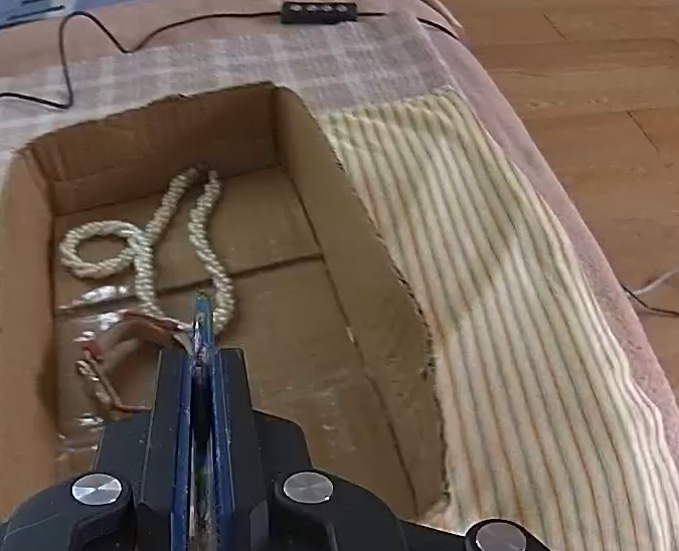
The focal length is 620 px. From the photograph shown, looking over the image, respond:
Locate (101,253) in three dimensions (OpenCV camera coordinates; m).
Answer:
(-0.138, -0.011, 0.341)

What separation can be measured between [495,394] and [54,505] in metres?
0.26

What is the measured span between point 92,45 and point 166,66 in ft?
0.30

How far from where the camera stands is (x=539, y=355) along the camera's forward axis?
0.31 metres

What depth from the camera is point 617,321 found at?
34.7 cm

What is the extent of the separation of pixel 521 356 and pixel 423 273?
0.07 m

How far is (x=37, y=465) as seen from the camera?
0.24m

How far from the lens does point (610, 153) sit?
0.92 meters

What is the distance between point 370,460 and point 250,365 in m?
0.08

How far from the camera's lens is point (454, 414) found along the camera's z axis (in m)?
0.30

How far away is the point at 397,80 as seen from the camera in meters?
0.46

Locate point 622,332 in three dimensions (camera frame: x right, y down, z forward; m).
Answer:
(0.170, 0.037, 0.341)

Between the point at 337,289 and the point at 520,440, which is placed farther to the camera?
the point at 337,289

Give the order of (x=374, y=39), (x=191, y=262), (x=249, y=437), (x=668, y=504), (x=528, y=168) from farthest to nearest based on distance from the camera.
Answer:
(x=374, y=39) > (x=528, y=168) > (x=191, y=262) > (x=668, y=504) > (x=249, y=437)

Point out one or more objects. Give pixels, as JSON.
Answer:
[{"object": "long pearl necklace", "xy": [146, 271]}]

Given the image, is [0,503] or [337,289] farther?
[337,289]

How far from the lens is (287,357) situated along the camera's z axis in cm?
30.7

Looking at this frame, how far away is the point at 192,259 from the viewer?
1.114 ft
